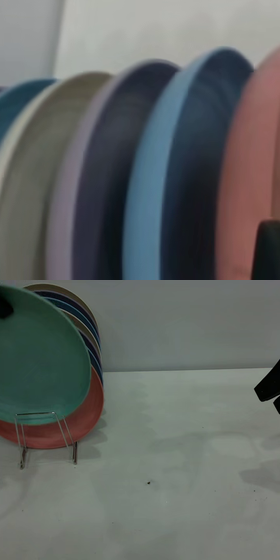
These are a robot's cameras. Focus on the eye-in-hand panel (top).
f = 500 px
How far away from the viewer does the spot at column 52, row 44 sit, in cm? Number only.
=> 52.0
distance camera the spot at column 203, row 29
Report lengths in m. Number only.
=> 0.423
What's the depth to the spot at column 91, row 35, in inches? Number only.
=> 18.6
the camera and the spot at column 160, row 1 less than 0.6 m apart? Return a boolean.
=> True
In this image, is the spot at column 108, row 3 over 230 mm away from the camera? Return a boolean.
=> True
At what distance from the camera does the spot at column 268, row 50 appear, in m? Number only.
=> 0.396
